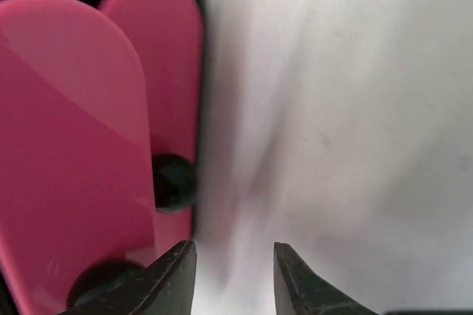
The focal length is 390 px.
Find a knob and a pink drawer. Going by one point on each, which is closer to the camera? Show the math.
Knob: at (172, 178), depth ≈ 18.3 cm
Pink drawer: at (46, 156), depth ≈ 11.7 cm
Comparison: 11.7 < 18.3
Closer to the camera: pink drawer
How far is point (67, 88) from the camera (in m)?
0.113
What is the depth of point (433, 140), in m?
0.126
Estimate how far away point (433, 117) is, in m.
0.124
